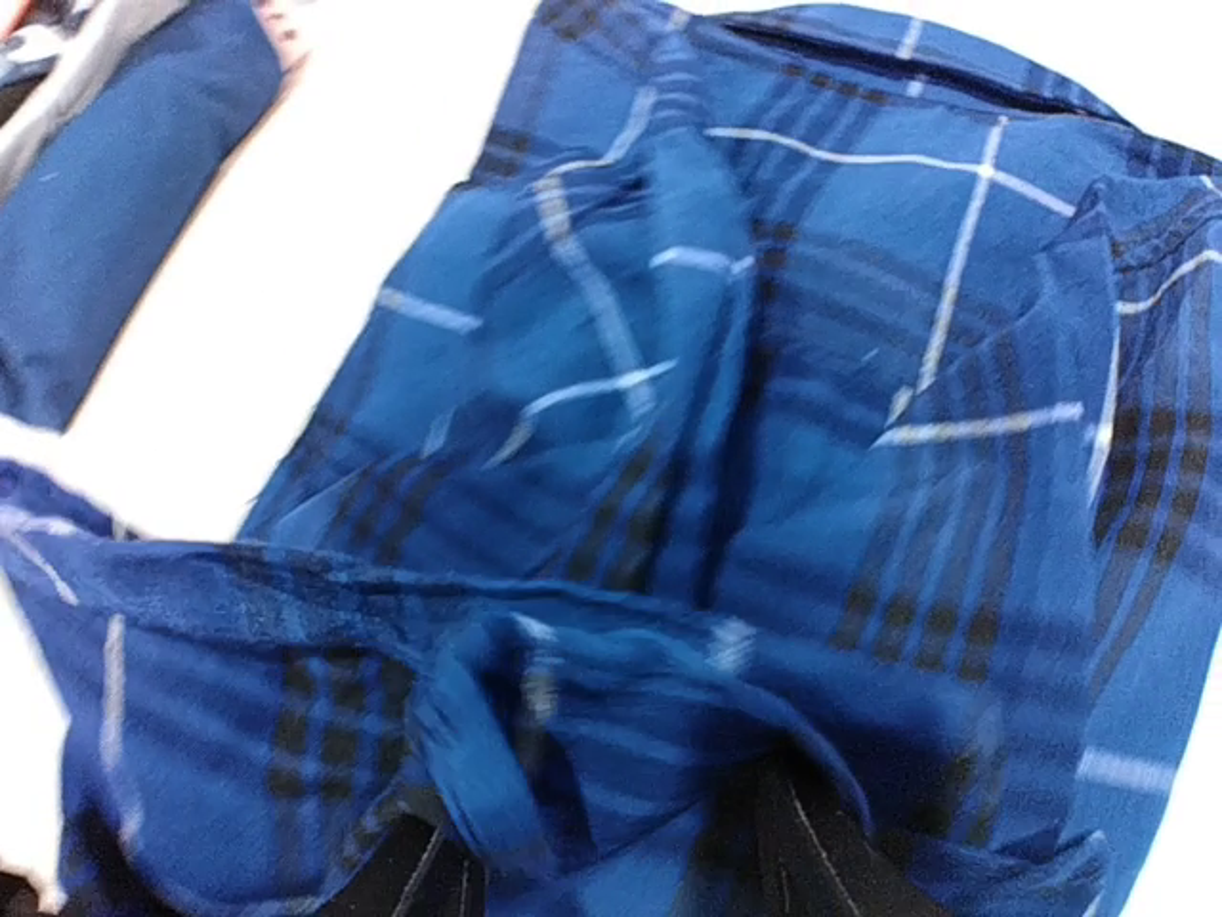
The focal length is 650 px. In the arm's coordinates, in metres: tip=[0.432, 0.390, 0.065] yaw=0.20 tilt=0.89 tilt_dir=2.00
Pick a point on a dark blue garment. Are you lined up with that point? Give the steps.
Dark blue garment: pixel (90, 224)
Where the gripper would land if it went straight down: (638, 787)
Error right in the image ≈ -0.286 m
Error up in the image ≈ 0.234 m
Image right, in the arm's axes = (cos(yaw), sin(yaw)) = (cos(0.20), sin(0.20)) = (0.980, 0.199)
Image up, in the arm's axes = (-sin(yaw), cos(yaw)) = (-0.199, 0.980)
Move = error right × image right + error up × image up = -0.286 × (0.980, 0.199) + 0.234 × (-0.199, 0.980) = (-0.327, 0.172) m
New position = tip + move = (0.432, 0.390) + (-0.327, 0.172) = (0.105, 0.562) m
Distance to move = √((-0.327)² + 0.172²) = 0.369 m
Lined up (within 0.02 m)? 0.369 ≥ 0.02, so no
